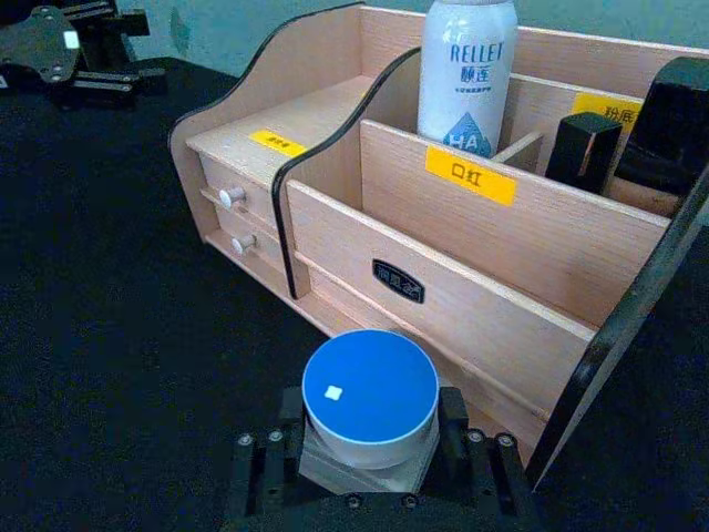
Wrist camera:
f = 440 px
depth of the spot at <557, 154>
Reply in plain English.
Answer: Close to 0.201 m.
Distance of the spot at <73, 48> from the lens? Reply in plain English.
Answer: Estimated at 0.303 m.
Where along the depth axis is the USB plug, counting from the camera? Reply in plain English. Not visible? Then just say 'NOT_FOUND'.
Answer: NOT_FOUND
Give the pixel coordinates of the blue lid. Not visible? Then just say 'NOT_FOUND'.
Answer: <371, 388>
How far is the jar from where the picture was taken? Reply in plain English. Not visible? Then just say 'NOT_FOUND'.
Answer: It's about 0.140 m away.
